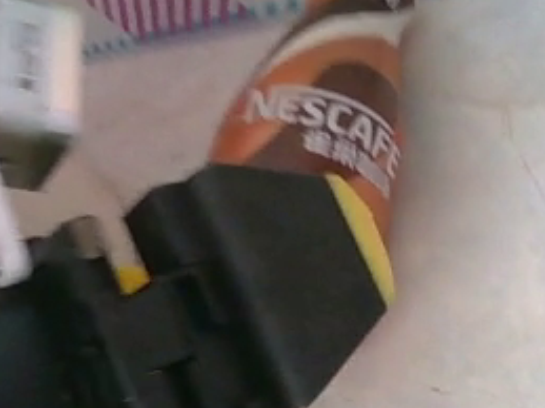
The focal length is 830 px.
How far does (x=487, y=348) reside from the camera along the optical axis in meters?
0.244

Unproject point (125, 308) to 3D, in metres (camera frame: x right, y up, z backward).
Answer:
(-0.031, -0.022, -0.172)

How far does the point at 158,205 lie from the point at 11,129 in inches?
1.84

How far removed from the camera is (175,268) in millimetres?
185

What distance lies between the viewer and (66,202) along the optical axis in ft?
1.156

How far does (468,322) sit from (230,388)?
0.314 ft

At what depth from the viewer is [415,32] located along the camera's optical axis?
311 millimetres

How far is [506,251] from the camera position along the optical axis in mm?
254

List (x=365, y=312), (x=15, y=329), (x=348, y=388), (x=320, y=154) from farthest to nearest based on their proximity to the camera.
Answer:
(x=348, y=388) → (x=320, y=154) → (x=365, y=312) → (x=15, y=329)

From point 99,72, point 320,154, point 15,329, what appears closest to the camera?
point 15,329

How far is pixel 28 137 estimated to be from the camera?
20.8 cm

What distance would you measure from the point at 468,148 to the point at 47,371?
0.158 m

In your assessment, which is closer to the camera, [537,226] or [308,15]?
[537,226]

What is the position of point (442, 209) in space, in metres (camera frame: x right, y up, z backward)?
(0.052, -0.003, -0.273)

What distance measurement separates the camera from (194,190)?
0.615ft

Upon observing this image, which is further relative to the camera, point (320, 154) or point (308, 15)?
point (308, 15)

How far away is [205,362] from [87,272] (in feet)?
0.106

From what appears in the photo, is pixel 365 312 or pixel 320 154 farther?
pixel 320 154

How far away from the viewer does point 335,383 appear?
270mm

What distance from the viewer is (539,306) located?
0.240m

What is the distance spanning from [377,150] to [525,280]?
0.055 meters

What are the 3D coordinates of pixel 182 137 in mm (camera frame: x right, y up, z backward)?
(-41, 29, -375)

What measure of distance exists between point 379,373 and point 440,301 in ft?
0.093
